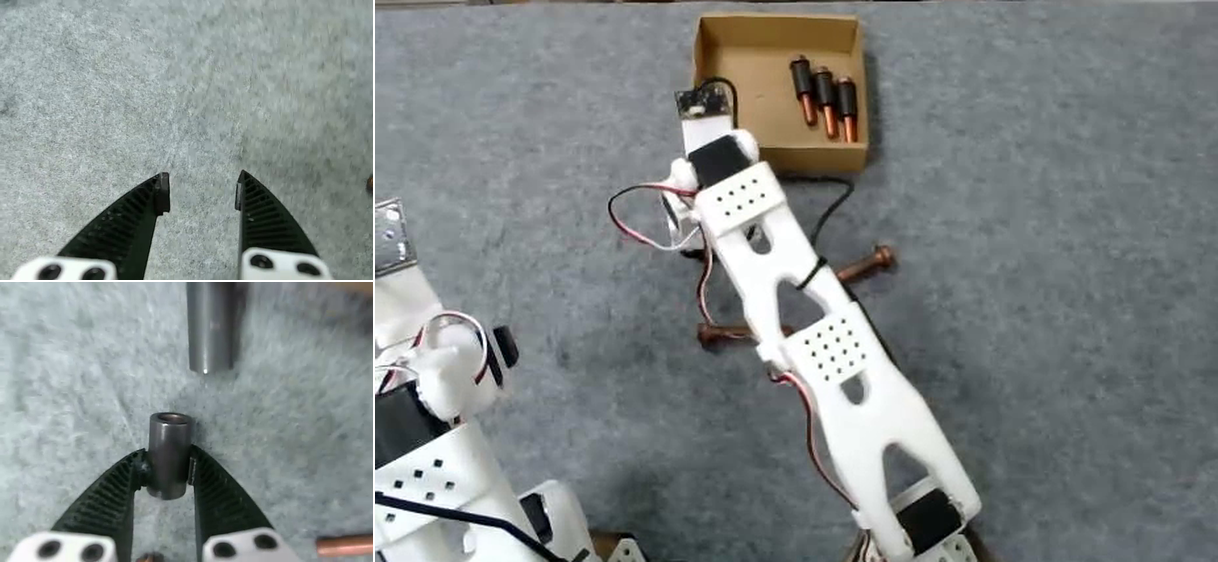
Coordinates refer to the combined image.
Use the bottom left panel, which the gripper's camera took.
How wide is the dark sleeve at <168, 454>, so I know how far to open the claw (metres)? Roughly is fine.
about 0.02 m
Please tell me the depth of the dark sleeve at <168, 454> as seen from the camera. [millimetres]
about 116 mm
